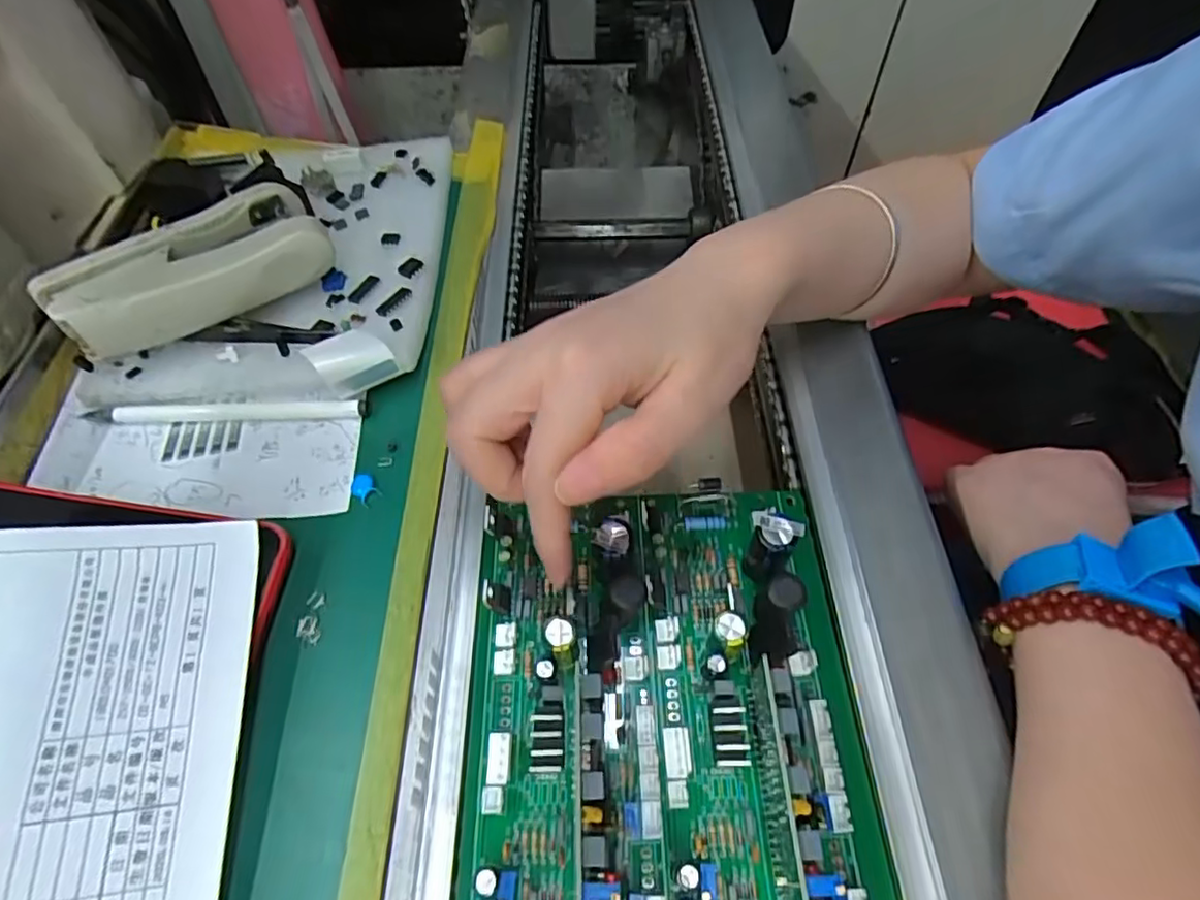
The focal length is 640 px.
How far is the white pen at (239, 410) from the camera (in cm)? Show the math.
Edges: (80, 416), (365, 408)
Physical size across the view ~ 12.9 cm
Size in pixels = sqrt((365 - 80)**2 + (416 - 408)**2) = 285 px
Distance = focal length * physical size / size in pixels = 640 * 12.9 / 285 = 29.0 cm
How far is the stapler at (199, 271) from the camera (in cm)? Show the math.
Edges: (58, 327), (319, 220)
Physical size across the view ~ 12.9 cm
Size in pixels = sqrt((319 - 58)**2 + (327 - 220)**2) = 282 px
Distance = focal length * physical size / size in pixels = 640 * 12.9 / 282 = 29.3 cm
